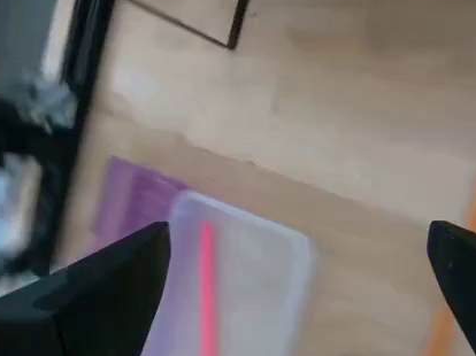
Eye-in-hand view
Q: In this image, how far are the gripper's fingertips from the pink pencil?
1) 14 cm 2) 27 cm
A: 2)
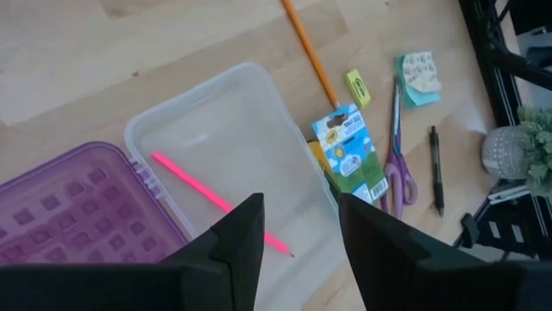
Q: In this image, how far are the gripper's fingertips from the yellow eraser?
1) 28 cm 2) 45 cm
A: 1)
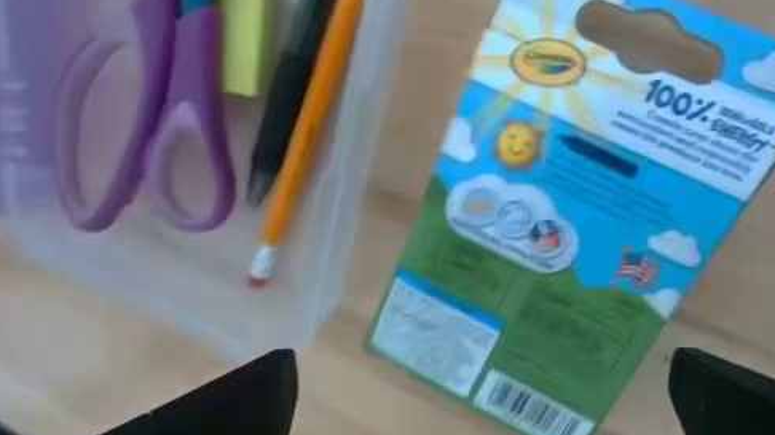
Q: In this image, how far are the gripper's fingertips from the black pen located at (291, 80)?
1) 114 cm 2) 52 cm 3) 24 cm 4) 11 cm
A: 4)
